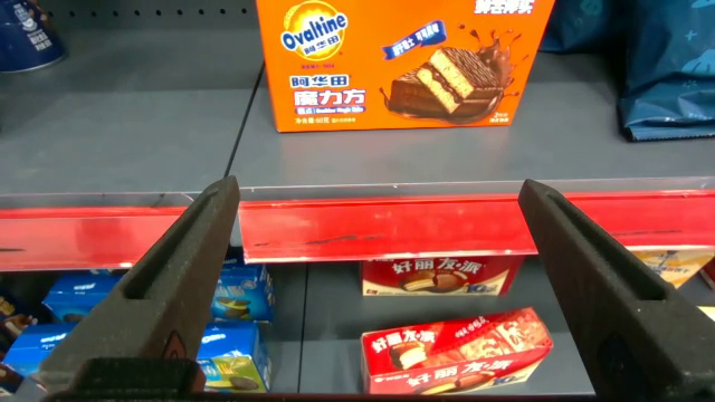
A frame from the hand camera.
> distance from camera to the spot at pixel (339, 276), in cm?
66.3
> Depth to the spot at pixel (143, 325), please. Measure in cm.
6.8
> Work out whether the spot at pixel (150, 73) or the spot at pixel (511, 247) is the more distant one.
spot at pixel (150, 73)
> Relative to the camera, is the spot at pixel (197, 149) nearer than the spot at pixel (569, 24)?
Yes.
> Does the spot at pixel (64, 123) lie beyond 20 centimetres of the camera?
Yes.
> I want to know how far the spot at pixel (511, 247) is from the spot at pixel (64, 123). Measure in cm.
35.3
> From the spot at pixel (569, 24), how far is the spot at pixel (339, 276), in cm?
50.0
